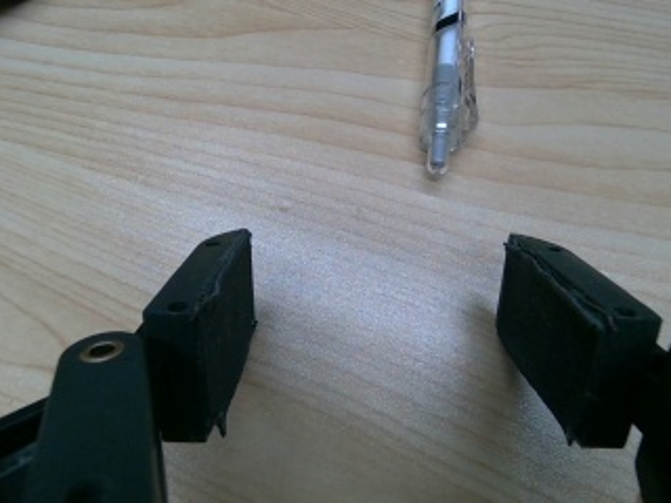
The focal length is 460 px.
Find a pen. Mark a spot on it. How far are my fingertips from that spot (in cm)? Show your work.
Where the fingertips would meet: at (375, 277), depth ≈ 11.2 cm
Pen: at (445, 84), depth ≈ 13.2 cm
Forward = object depth - fingertip depth = 13.2 - 11.2 = 2.0 cm
Right of the fingertips ≈ 2.2 cm
Down from the fingertips ≈ -5.5 cm
Distance = √(forward² + right² + down²) = √(2.0² + 2.2² + (-5.5)²) = 6.3 cm
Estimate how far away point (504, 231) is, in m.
0.12
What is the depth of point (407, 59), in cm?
15.2
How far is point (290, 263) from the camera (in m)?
0.12
